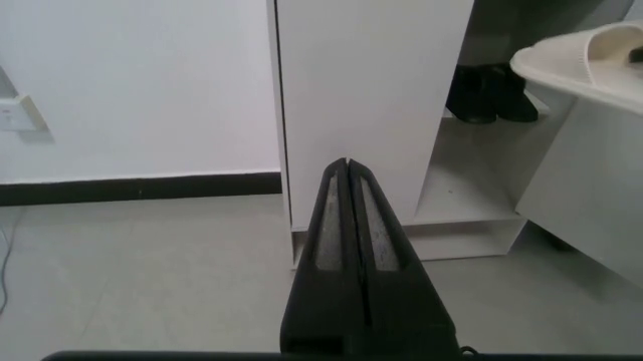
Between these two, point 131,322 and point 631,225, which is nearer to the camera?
point 631,225

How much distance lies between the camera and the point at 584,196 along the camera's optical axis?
59.5 centimetres

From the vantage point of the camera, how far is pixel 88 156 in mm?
856

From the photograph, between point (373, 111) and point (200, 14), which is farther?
point (200, 14)

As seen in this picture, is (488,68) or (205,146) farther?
(205,146)

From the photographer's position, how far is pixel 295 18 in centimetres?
41.0

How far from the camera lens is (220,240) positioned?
2.798 feet

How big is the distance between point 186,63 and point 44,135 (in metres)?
0.42

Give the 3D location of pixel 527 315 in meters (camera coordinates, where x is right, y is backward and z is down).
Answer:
(0.461, -0.721, 0.288)

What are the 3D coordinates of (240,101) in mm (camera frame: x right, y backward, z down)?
(-192, -793, -204)

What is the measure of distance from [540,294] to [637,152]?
39.1 cm

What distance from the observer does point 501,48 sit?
29.79 inches

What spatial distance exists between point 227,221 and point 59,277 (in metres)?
0.40

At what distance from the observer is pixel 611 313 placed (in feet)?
2.39

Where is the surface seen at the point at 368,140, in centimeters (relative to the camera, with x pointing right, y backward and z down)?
(8.0, -54.8, -7.5)

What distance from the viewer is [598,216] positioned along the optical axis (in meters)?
0.59

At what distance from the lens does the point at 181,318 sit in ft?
2.30

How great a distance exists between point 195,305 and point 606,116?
853 millimetres

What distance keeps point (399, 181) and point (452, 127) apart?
16.13 inches

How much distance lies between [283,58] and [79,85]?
0.58m

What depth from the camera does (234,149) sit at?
0.88m

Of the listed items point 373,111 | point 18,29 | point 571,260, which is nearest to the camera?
point 373,111

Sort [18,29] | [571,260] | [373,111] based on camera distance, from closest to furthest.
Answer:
[373,111]
[18,29]
[571,260]
